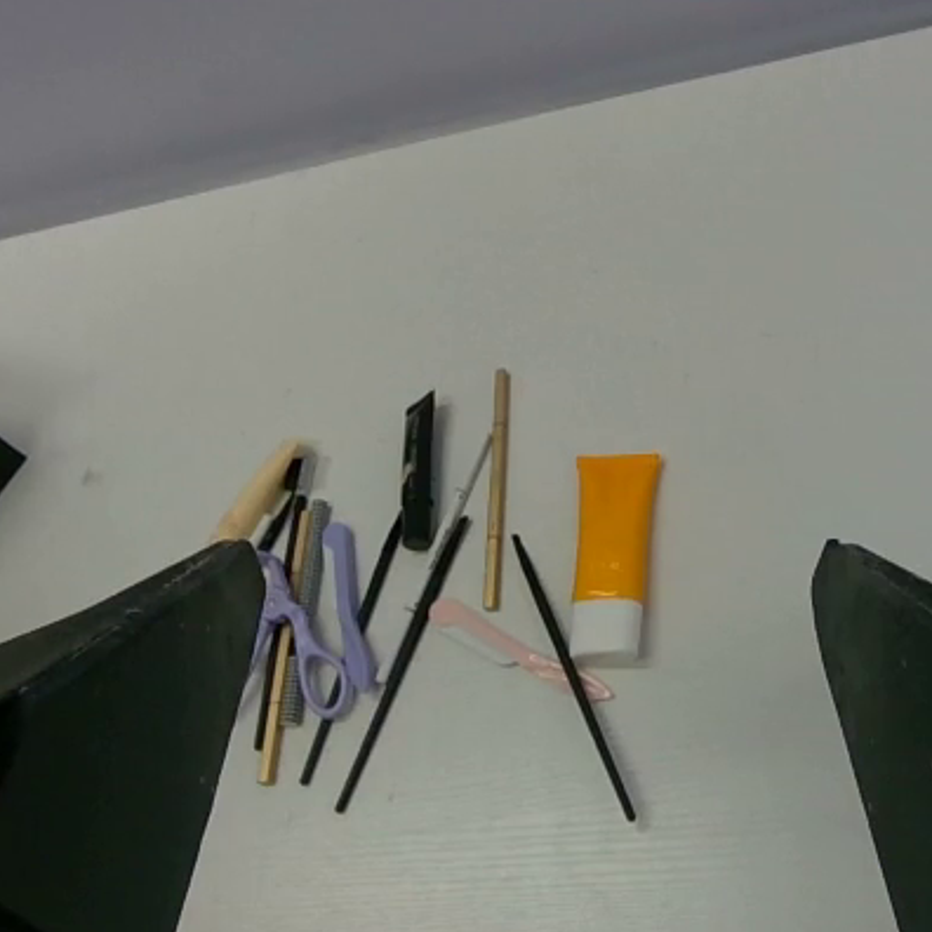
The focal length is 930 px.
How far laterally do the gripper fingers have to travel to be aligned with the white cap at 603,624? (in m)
right 0.034 metres

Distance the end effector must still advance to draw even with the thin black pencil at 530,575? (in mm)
178 millimetres

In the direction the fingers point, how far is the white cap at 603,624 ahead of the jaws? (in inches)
5.5 inches

